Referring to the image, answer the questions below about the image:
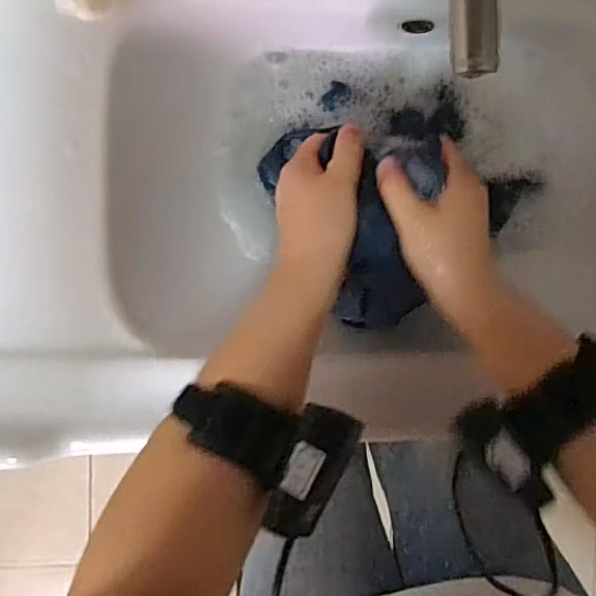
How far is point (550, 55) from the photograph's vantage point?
484 millimetres

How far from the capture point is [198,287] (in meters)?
0.550

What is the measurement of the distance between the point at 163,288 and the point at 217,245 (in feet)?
0.211

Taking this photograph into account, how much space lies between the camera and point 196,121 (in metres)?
0.522

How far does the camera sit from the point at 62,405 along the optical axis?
0.492m

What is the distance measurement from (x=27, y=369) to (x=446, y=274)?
1.067 feet

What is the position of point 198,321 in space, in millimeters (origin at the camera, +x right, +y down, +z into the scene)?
(-82, 13, 551)

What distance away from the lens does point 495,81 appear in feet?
1.682

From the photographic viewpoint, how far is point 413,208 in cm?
37.6

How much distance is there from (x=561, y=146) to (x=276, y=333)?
34.1cm

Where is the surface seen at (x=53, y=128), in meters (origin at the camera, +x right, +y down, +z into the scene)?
(-0.182, -0.136, 0.463)

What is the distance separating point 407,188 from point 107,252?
9.80 inches

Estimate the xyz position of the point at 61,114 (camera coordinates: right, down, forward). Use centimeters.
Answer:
(-17.7, -14.7, 46.1)

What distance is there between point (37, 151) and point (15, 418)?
0.651 ft

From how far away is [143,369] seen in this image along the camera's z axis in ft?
1.669

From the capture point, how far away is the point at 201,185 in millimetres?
541

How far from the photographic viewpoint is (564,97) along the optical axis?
49.9cm
